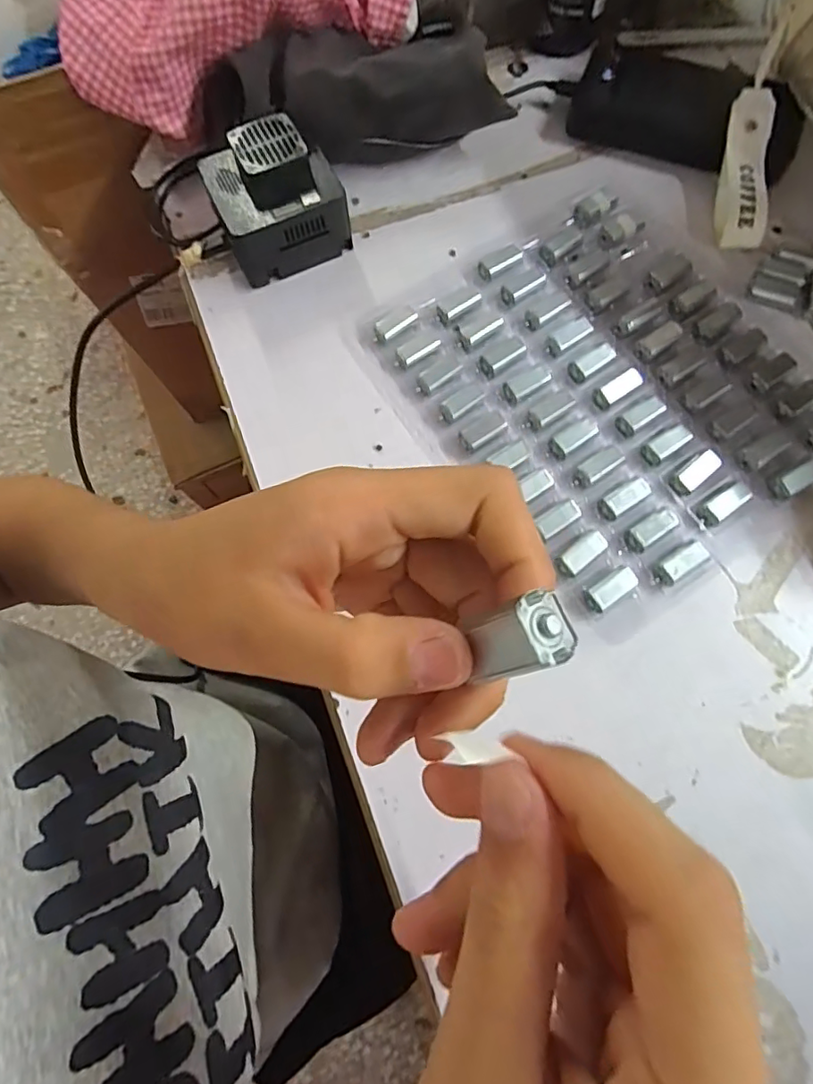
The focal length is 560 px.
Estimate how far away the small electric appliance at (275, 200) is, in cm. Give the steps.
Edge pixels: (246, 122), (309, 268)
Real span: about 10.5 cm
Span in pixels = sqrt((309 - 246)^2 + (268 - 122)^2) = 159 px
Depth = focal length * real span / span in pixels = 560 * 10.5 / 159 = 37.0 cm
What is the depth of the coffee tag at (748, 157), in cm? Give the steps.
Edge pixels: (750, 87), (737, 249)
Real span: about 11.1 cm
Span in pixels = sqrt((750 - 737)^2 + (249 - 87)^2) = 163 px
Depth = focal length * real span / span in pixels = 560 * 11.1 / 163 = 38.1 cm
